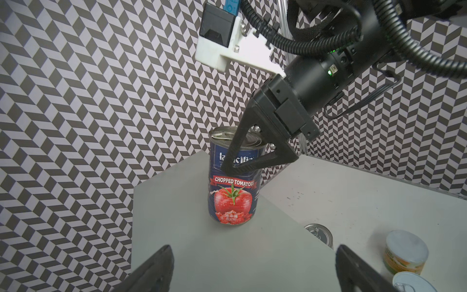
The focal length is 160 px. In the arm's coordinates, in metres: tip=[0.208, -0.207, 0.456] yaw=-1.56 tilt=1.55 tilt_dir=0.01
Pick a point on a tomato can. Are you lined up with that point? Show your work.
Tomato can: pixel (234, 192)
Going straight down, the gripper lands: below the picture
Offset right in the picture ≈ -0.035 m
Offset up in the picture ≈ 0.116 m
Picture right, in the arm's axes = (cos(yaw), sin(yaw)) = (cos(-1.56), sin(-1.56)) = (0.011, -1.000)
Picture up, in the arm's axes = (-sin(yaw), cos(yaw)) = (1.000, 0.011)
Move = offset right × picture right + offset up × picture up = -0.035 × (0.011, -1.000) + 0.116 × (1.000, 0.011) = (0.116, 0.036) m
Target = tip + move = (0.208, -0.207) + (0.116, 0.036) = (0.324, -0.171) m
Distance to move = √(0.116² + 0.036²) = 0.121 m
Lined up (within 0.02 m)? 0.121 ≥ 0.02, so no
